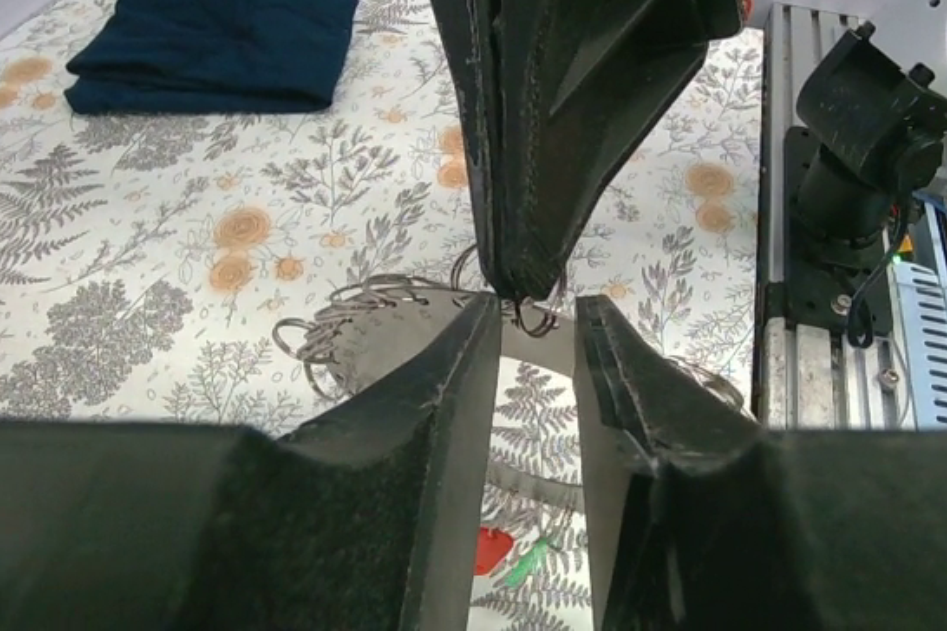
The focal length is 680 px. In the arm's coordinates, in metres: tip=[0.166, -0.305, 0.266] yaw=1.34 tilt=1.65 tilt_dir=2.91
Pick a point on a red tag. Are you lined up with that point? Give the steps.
Red tag: pixel (498, 545)
Going straight down, the gripper lands at: (533, 308)
Offset right in the image ≈ -0.011 m
Offset up in the image ≈ 0.035 m, after correcting for the viewing angle (in raw pixels, the point is below the landing spot)
Image right, in the arm's axes = (cos(yaw), sin(yaw)) = (cos(1.34), sin(1.34)) = (0.229, 0.973)
Image up, in the arm's axes = (-sin(yaw), cos(yaw)) = (-0.973, 0.229)
Move = offset right × image right + offset up × image up = -0.011 × (0.229, 0.973) + 0.035 × (-0.973, 0.229) = (-0.037, -0.003) m
New position = tip + move = (0.166, -0.305) + (-0.037, -0.003) = (0.129, -0.308) m
Length of the move = √((-0.037)² + (-0.003)²) = 0.037 m
Lined up (within 0.02 m)? 0.037 ≥ 0.02, so no
